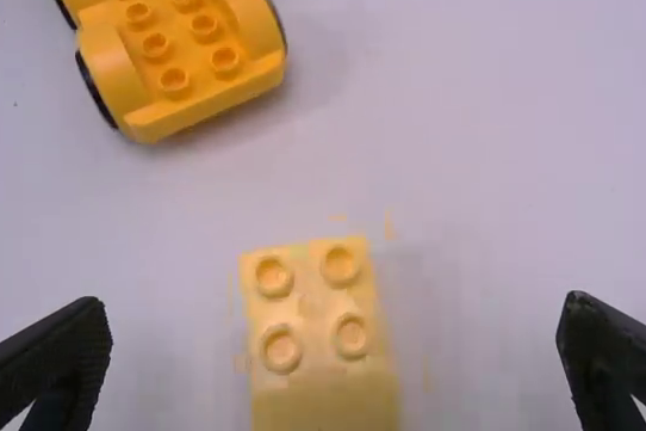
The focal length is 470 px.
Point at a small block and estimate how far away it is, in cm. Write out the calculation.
Pixel: (318, 396)
Edges: (247, 343), (385, 332)
Size in the image = sqrt((385 - 247)^2 + (343 - 332)^2) = 138 px
Real size: about 3.0 cm
Distance from the camera = focal length * real size / size in the image = 470 * 3.0 / 138 = 10.2 cm
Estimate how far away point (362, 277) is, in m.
0.107
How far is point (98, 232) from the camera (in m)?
0.139
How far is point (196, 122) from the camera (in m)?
0.144
